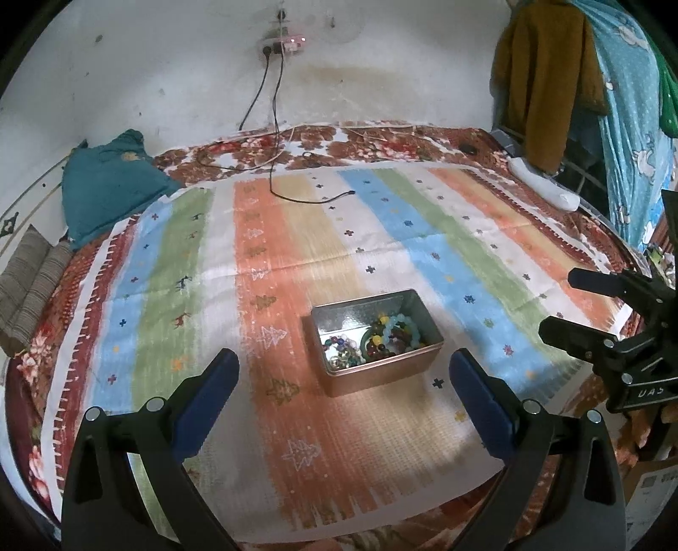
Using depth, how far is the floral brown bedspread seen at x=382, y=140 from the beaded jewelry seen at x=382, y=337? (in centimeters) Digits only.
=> 89
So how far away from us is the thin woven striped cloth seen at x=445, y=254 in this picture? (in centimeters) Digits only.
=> 50
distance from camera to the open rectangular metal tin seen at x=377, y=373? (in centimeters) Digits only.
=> 27
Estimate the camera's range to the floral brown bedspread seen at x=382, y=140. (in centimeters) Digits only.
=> 95
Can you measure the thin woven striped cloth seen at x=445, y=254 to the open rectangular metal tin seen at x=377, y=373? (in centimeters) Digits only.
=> 32
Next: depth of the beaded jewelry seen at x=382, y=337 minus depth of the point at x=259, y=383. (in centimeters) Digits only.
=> 5
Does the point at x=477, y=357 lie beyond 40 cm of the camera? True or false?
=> False
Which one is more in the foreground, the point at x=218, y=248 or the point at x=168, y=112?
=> point at x=218, y=248
